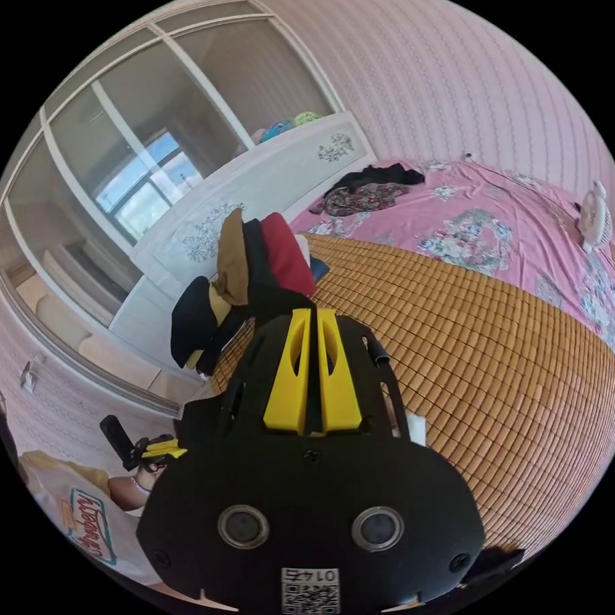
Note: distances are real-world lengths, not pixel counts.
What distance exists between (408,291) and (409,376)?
23.8cm

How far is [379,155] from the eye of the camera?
1.127 metres

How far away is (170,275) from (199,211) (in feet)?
1.140

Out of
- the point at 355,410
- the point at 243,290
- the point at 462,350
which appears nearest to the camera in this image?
the point at 355,410

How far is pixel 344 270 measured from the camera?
0.644m

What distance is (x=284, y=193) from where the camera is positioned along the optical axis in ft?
3.221

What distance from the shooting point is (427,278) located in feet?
1.546

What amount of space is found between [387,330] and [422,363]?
0.400 ft

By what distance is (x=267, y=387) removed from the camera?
0.227 ft

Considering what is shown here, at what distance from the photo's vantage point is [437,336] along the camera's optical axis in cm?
37.5

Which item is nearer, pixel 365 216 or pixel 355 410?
pixel 355 410

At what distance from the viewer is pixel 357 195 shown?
0.865 meters

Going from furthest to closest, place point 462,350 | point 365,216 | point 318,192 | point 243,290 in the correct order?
point 318,192 > point 365,216 > point 243,290 > point 462,350

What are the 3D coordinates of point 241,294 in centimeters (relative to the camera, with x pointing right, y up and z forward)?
(-20.5, 4.0, 56.4)

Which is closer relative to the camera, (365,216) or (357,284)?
(357,284)

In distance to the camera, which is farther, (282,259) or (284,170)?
(284,170)

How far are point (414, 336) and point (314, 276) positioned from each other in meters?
0.393

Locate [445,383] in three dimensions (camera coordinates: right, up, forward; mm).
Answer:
(290, -161, 312)

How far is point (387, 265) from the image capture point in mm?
570

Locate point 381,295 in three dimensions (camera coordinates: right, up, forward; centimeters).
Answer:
(21.2, 3.5, 51.6)

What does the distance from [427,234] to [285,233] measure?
50.5 cm

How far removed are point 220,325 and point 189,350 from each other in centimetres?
14.9

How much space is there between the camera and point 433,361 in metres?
0.350
